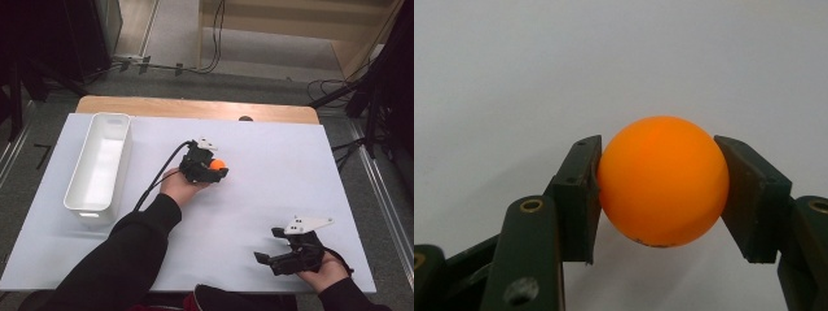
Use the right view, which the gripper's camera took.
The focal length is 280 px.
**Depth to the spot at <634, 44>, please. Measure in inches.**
8 inches

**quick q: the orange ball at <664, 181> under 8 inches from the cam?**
yes

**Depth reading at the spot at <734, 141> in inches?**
4 inches

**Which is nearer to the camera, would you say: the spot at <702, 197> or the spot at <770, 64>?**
the spot at <702, 197>

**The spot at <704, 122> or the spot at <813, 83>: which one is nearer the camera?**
the spot at <704, 122>

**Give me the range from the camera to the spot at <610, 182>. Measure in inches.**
3 inches

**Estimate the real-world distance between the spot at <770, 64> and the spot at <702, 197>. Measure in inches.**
6 inches

